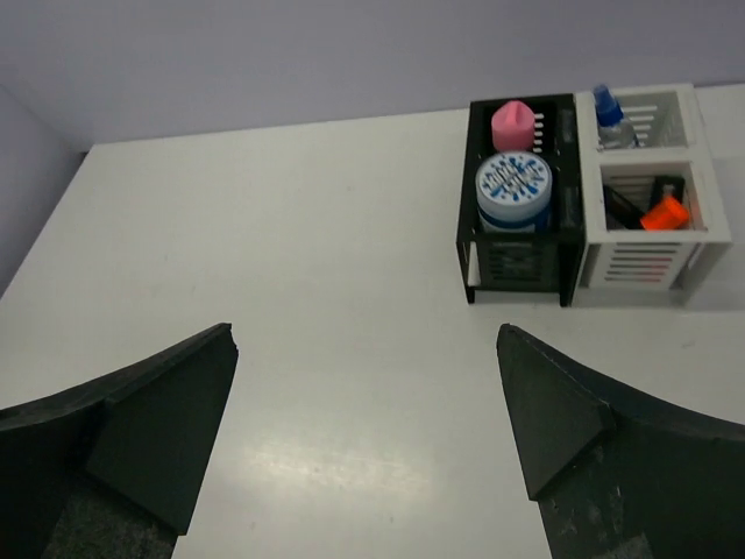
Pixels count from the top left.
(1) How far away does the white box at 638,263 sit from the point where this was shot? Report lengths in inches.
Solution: 15.8
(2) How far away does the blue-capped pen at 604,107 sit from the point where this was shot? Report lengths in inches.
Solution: 17.7
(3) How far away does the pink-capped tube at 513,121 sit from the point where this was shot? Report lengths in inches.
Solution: 17.2
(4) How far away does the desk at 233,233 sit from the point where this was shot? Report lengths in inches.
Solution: 26.4
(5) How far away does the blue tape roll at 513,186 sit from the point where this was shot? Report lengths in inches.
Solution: 15.2
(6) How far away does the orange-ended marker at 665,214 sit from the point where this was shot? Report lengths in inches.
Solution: 15.8
